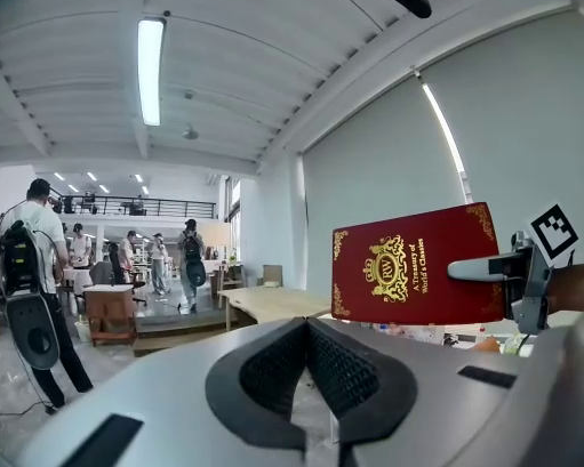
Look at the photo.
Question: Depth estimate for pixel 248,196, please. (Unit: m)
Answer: 3.60

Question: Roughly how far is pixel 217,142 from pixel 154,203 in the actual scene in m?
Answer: 3.03

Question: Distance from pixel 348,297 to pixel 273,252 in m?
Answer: 2.31

